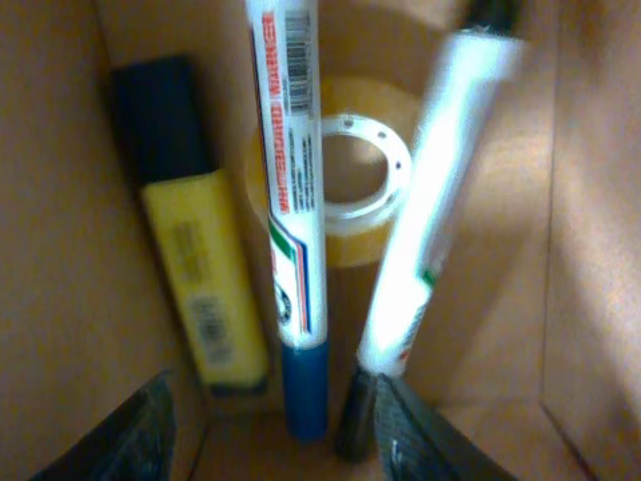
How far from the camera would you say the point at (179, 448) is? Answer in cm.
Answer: 14.9 cm
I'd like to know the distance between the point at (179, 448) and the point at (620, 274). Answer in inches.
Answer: 5.7 in
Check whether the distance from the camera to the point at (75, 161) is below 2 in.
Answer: No
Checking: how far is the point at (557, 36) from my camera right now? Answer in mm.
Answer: 130 mm
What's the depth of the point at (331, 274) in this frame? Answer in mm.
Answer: 154 mm
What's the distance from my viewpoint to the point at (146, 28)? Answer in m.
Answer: 0.129 m
